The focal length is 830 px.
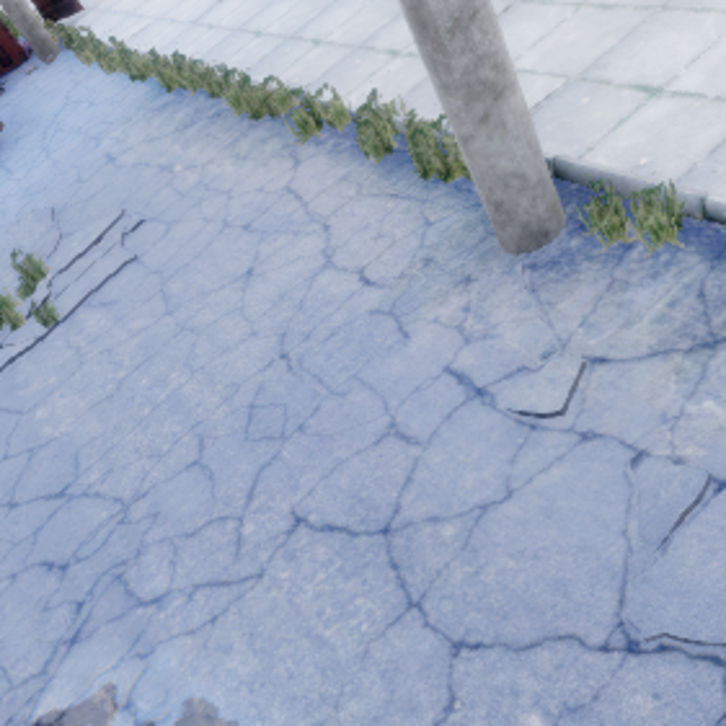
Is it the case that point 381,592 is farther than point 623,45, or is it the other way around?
point 623,45

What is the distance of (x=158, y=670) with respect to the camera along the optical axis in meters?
4.76

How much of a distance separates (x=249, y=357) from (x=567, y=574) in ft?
12.2

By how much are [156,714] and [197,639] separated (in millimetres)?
497

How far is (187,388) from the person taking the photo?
704 cm

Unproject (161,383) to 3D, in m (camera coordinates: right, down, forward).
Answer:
(-1.71, 0.24, 7.32)

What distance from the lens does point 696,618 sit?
3375 mm

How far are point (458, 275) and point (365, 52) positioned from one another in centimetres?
527

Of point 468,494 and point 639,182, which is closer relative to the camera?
point 468,494

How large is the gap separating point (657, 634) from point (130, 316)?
21.3ft

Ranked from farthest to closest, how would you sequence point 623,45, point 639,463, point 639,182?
1. point 623,45
2. point 639,182
3. point 639,463

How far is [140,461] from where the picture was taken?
6573 millimetres

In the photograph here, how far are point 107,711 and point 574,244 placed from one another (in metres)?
4.32

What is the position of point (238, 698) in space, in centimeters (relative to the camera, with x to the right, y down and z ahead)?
(-68, 185, 430)

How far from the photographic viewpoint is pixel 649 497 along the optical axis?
4.00 metres

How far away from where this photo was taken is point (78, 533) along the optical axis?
625 centimetres

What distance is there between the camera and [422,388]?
5.55 metres

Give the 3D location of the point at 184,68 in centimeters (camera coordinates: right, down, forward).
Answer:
(-243, -389, 1286)

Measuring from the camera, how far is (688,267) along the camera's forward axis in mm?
5182

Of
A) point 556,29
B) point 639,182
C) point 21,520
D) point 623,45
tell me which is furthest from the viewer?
point 556,29

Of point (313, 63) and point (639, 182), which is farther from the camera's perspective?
point (313, 63)

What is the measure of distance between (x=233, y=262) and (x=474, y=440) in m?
4.12

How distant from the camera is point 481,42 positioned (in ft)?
17.6
